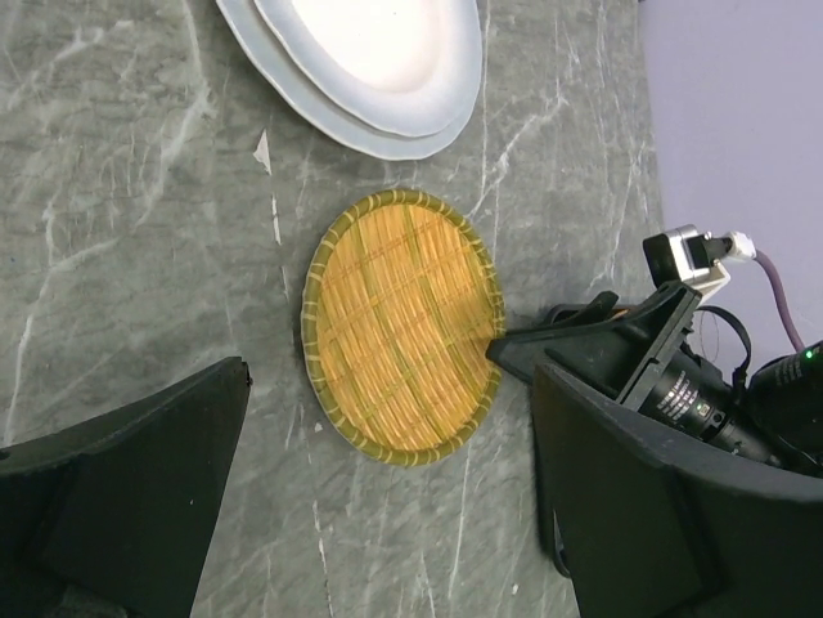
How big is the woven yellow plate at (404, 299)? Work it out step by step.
Real size ≈ 17.3 cm
Edge pixels: (403, 191), (403, 464)
Apparent size = 464 - 191 = 273 px
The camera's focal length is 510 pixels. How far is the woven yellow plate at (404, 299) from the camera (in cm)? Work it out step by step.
Depth = focal length · real size / apparent size = 510 · 17.3 / 273 = 32.3 cm
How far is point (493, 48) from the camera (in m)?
0.446
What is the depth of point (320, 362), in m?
0.280
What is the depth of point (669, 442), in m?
0.087
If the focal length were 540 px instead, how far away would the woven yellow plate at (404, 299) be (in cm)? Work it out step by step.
Depth = focal length · real size / apparent size = 540 · 17.3 / 273 = 34.2 cm
